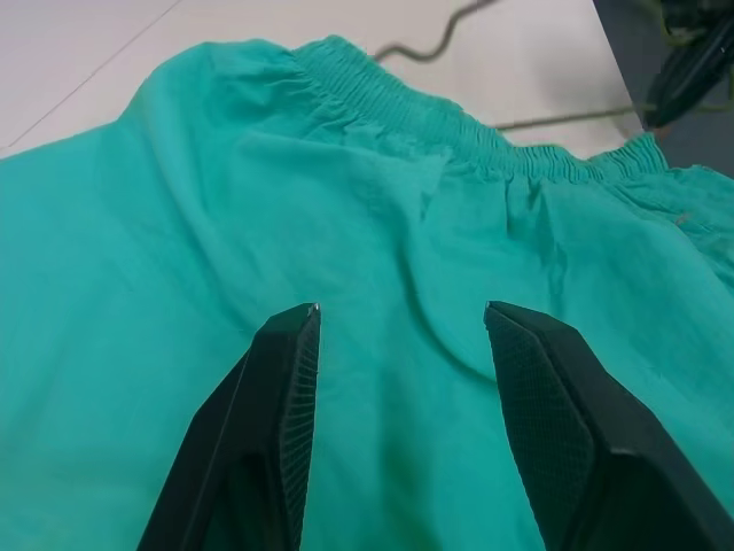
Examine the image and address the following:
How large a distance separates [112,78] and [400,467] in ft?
1.01

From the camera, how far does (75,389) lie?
140 mm

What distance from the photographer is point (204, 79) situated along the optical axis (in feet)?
0.68

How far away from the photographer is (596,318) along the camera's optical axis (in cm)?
18.1

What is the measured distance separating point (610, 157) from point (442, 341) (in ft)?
0.56

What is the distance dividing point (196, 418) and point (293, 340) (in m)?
0.02

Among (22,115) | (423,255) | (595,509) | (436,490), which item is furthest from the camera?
(22,115)

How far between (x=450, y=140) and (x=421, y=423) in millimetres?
153

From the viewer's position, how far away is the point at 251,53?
0.22 meters

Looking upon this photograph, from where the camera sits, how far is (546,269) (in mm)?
198

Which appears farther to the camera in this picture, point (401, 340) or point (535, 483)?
point (401, 340)

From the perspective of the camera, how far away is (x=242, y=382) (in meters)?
0.07

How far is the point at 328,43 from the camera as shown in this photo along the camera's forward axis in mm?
237

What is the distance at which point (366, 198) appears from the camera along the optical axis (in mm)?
188

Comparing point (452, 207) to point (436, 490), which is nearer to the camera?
point (436, 490)

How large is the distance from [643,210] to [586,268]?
6.5 centimetres

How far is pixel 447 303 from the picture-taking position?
0.569 ft

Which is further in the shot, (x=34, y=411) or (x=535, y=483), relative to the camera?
(x=34, y=411)

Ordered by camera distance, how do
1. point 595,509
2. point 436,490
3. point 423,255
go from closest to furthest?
point 595,509 → point 436,490 → point 423,255

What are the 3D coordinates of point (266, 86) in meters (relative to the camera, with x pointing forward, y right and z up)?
(0.215, -0.049, 0.091)

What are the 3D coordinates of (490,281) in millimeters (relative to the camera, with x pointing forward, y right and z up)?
(189, 51, -2)

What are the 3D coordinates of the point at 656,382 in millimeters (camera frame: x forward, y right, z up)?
(161, 104, -38)

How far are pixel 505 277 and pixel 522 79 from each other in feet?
0.73
